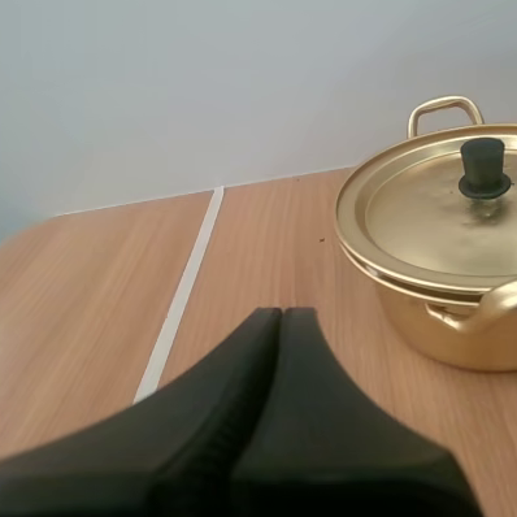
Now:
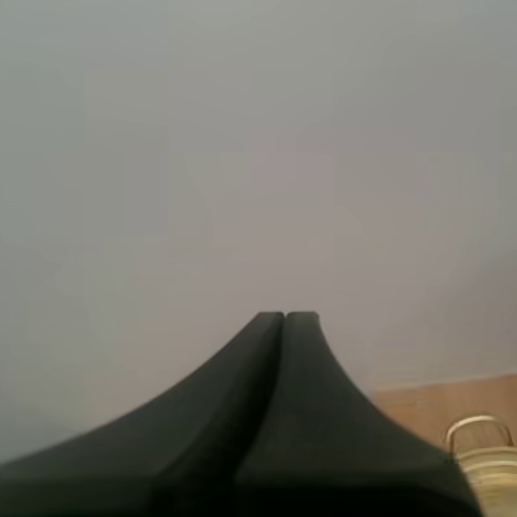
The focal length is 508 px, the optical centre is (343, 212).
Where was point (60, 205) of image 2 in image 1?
out of view
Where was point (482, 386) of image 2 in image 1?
hidden
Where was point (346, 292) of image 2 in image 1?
[303, 3]
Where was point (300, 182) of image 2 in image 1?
out of view
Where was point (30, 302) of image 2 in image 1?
out of view
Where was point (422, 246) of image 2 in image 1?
out of view
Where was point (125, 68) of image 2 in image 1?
out of view
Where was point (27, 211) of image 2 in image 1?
out of view
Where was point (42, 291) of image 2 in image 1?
out of view
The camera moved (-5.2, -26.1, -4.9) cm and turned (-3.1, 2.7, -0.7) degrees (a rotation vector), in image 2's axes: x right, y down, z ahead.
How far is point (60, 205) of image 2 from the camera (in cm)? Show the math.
Match in image 1: out of view, so can't triangulate
Depth ~ 36.1 cm
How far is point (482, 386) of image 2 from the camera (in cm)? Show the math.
Match in image 1: hidden, so can't triangulate
Depth ~ 52.7 cm
